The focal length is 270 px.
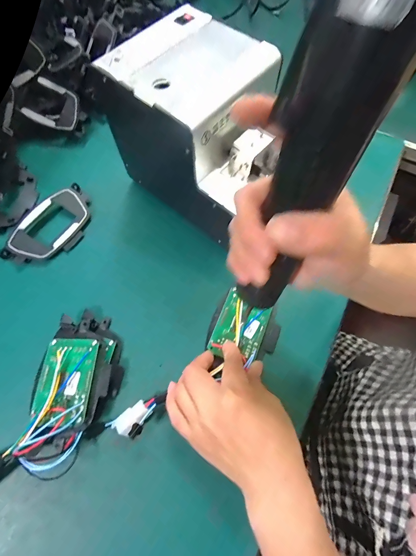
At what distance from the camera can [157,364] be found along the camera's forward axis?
1.143ft

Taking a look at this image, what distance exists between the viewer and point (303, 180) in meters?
0.144

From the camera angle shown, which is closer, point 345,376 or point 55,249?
point 55,249

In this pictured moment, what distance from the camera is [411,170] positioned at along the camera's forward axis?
44.5cm

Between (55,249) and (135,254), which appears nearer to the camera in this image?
(55,249)

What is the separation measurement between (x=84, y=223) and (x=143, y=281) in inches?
4.36

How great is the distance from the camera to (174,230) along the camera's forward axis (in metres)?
0.418

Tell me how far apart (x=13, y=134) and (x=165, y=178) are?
240mm

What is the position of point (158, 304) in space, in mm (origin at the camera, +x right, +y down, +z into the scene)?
(-72, 38, 395)

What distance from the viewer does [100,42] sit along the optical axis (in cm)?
37.7

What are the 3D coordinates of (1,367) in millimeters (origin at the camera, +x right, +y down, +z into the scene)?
(-228, 98, 303)

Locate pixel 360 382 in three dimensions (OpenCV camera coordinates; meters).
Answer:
(0.178, 0.121, 0.318)

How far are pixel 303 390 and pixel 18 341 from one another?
0.319 meters

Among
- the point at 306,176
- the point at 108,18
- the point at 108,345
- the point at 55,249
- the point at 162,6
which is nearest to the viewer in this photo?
the point at 306,176

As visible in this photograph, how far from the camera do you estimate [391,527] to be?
8.18 inches

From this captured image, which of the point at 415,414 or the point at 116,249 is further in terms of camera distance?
the point at 116,249

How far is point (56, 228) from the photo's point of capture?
0.340 meters

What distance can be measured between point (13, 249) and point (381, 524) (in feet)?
1.456

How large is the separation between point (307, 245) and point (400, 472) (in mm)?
226

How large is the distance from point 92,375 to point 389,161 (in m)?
0.493

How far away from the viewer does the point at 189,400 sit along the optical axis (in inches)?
8.83

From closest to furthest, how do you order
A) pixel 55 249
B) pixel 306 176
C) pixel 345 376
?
pixel 306 176, pixel 55 249, pixel 345 376

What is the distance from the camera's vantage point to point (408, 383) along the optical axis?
0.901ft
